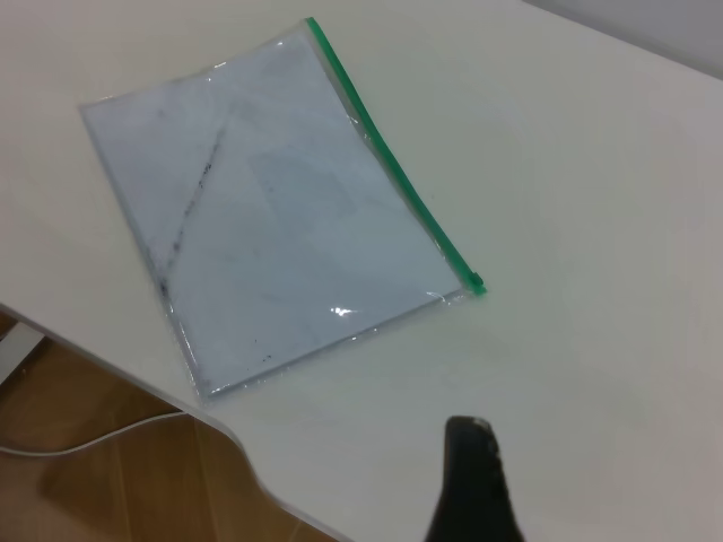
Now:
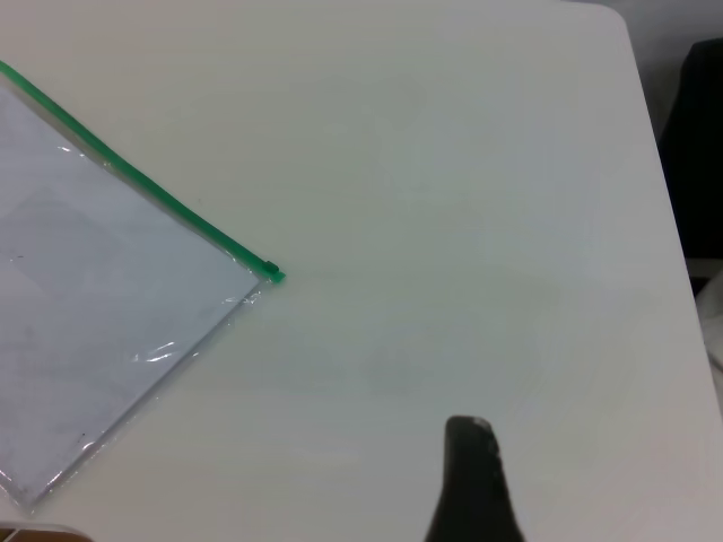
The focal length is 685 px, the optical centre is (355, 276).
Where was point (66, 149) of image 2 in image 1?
[338, 113]
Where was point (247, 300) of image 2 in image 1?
[445, 300]
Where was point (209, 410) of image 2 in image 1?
[378, 383]
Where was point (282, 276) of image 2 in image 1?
[484, 291]
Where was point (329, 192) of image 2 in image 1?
[556, 232]
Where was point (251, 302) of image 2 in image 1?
[448, 302]
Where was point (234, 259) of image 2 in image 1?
[446, 259]
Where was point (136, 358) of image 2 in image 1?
[332, 311]
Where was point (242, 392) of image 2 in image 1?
[411, 380]
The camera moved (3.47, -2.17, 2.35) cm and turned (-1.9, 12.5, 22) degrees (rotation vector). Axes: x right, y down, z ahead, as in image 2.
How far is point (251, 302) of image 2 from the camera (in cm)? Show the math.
In image 1: (448, 302)
Lens distortion: small
With the camera's turn undone = (448, 302) rotated by (1.9, -12.5, -22) degrees = (300, 271)
Disparity in x = 300 − 251 = 49 px
Pixels from centre = 300 − 355 = -55 px
Depth = (focal length × move right − pixels from centre × move ahead) / disparity = (685 × 3.47 − (-55) × 2.35) / 49 = (2376.95 − (-129.25)) / 49 = 2506.2 / 49 = 51.1 cm
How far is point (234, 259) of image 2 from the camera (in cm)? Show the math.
In image 1: (446, 259)
Lens distortion: small
With the camera's turn undone = (446, 259) rotated by (1.9, -12.5, -22) degrees = (282, 232)
Disparity in x = 282 − 234 = 48 px
Pixels from centre = 282 − 355 = -73 px
Depth = (focal length × move right − pixels from centre × move ahead) / disparity = (685 × 3.47 − (-73) × 2.35) / 48 = (2376.95 − (-171.55)) / 48 = 2548.5 / 48 = 53.1 cm
